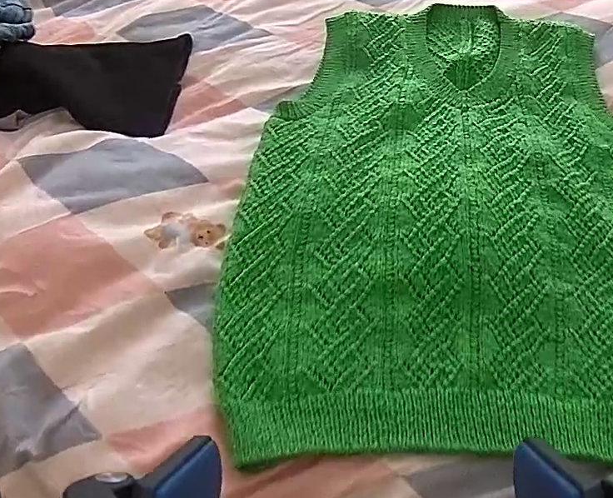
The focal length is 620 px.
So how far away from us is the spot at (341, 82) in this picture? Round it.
Around 67 cm
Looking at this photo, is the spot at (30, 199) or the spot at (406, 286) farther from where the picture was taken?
The spot at (30, 199)
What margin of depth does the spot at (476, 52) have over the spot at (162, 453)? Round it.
Around 23 cm
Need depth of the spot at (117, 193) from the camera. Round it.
Around 60 cm
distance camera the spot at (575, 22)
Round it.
Around 70 cm
